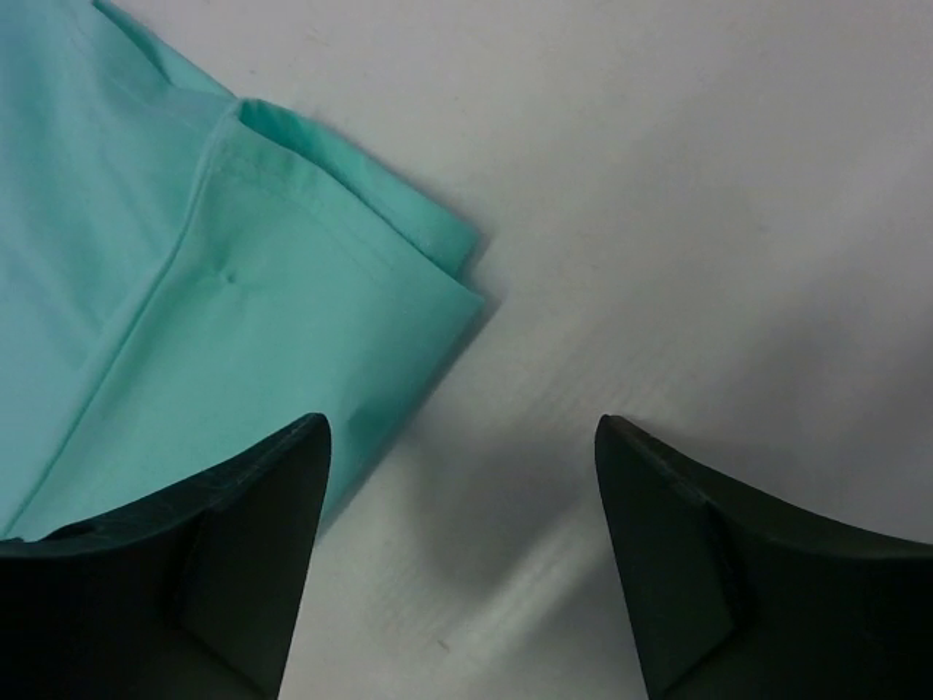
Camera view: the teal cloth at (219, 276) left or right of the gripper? Left for the teal cloth at (219, 276).
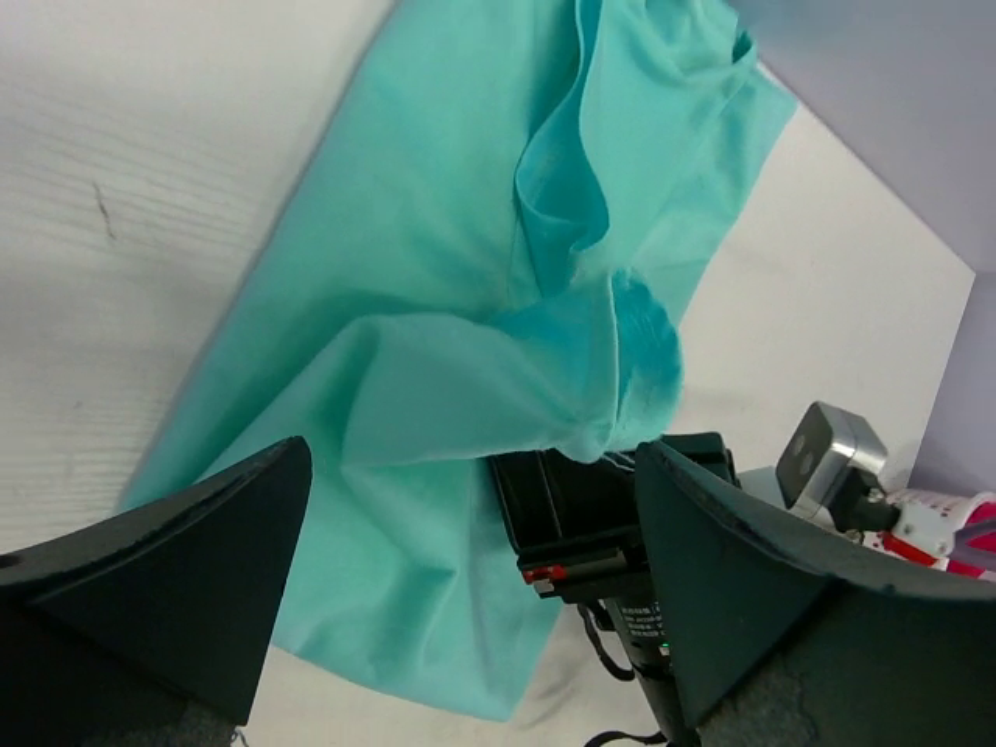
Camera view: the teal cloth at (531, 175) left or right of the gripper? Right for the teal cloth at (531, 175).
